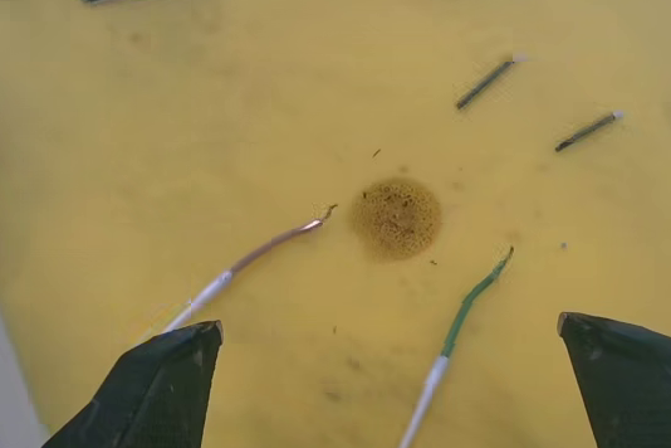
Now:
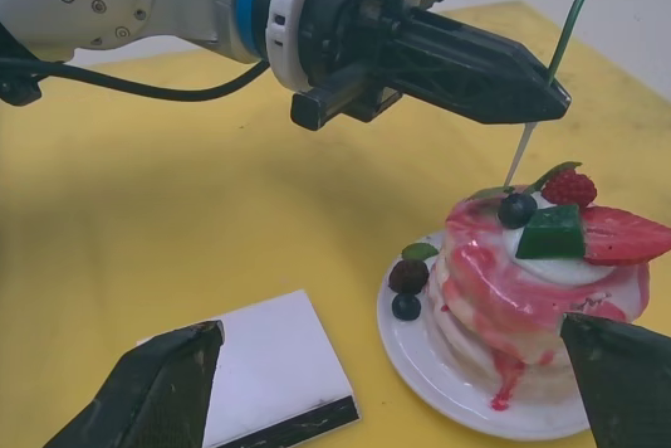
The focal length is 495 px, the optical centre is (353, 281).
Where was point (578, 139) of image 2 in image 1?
out of view
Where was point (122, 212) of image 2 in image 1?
out of view
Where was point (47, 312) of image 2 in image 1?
out of view
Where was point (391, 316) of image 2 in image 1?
out of view
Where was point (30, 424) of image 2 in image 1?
out of view
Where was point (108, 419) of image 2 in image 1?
on the gripper
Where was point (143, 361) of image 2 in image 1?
on the gripper
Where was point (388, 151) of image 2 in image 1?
out of view
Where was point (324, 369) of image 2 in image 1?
out of view
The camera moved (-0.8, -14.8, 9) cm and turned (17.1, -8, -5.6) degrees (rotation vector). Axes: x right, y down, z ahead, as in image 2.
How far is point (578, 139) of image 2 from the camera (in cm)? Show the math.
Match in image 1: out of view, so can't triangulate
Depth ≈ 37.2 cm
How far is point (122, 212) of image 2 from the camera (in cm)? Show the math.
Match in image 1: out of view, so can't triangulate
Depth ≈ 29.2 cm
